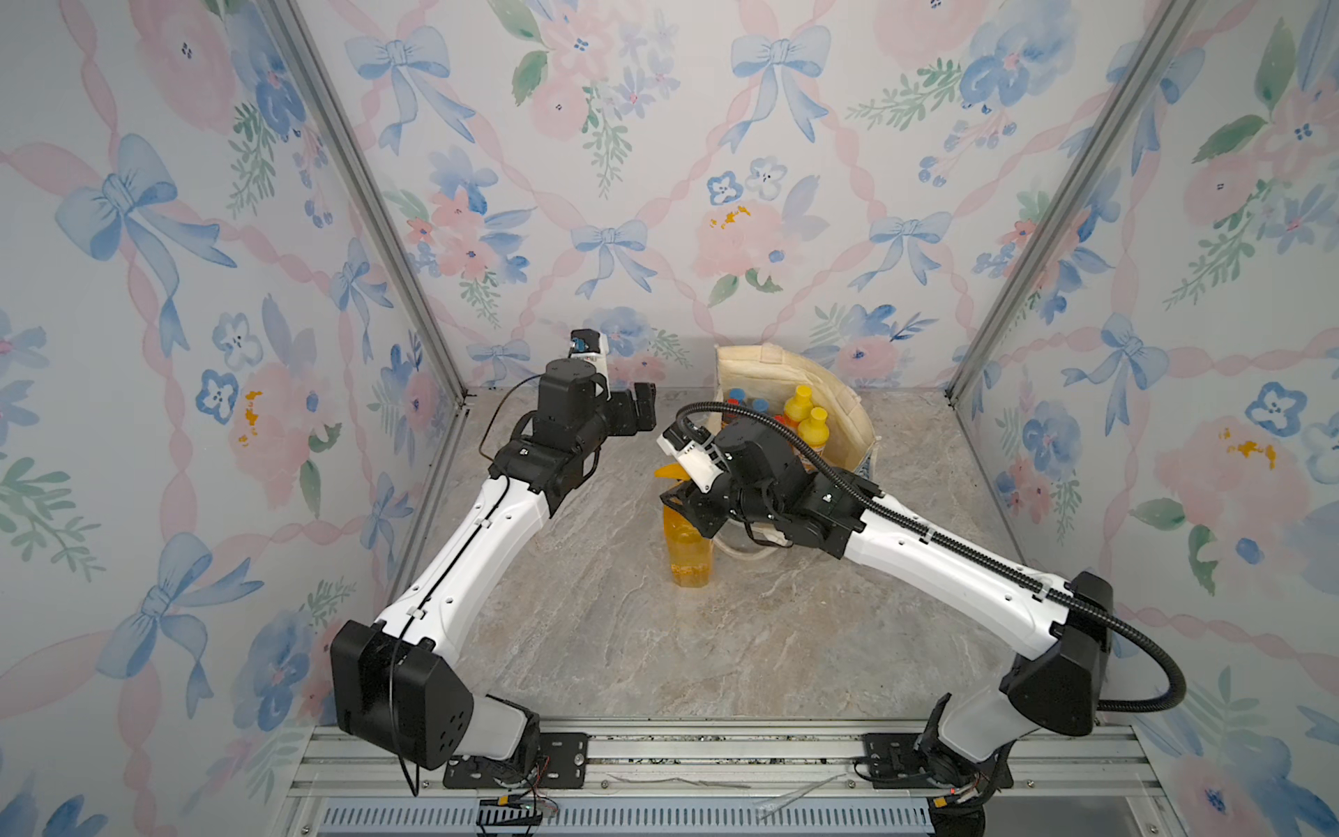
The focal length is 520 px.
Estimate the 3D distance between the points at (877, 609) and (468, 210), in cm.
101.2
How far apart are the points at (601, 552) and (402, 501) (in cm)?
41.9
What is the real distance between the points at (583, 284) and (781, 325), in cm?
43.0
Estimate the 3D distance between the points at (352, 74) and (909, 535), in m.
0.985
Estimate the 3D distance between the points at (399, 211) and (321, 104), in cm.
18.5
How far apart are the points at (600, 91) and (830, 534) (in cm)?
74.9
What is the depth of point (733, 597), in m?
0.922
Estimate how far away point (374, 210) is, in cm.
89.6
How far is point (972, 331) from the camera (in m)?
1.141
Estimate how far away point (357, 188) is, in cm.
86.3
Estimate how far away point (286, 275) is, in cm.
71.4
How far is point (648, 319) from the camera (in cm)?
112.4
